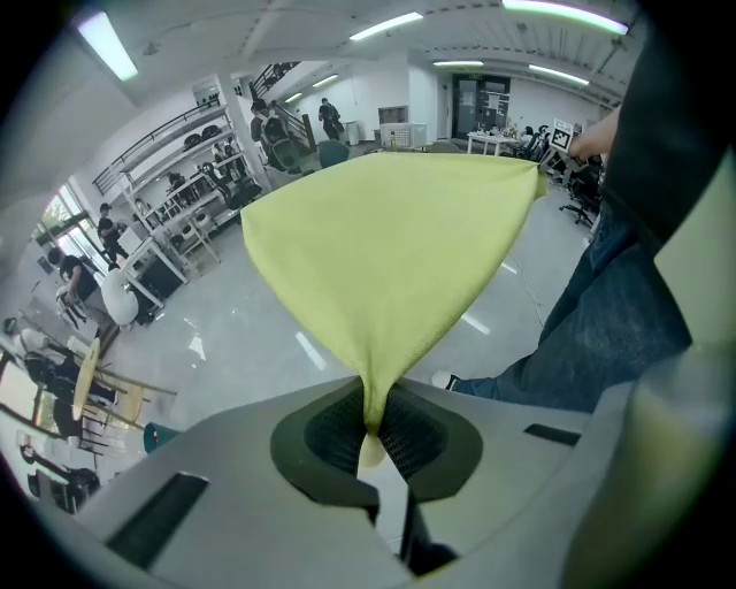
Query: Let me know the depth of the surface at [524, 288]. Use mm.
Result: about 1323 mm
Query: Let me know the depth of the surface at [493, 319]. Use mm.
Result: about 1200 mm
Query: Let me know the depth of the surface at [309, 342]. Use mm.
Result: about 1331 mm
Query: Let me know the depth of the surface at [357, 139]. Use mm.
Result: about 5346 mm
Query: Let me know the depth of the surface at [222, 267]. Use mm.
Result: about 2077 mm
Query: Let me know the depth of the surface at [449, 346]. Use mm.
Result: about 1129 mm
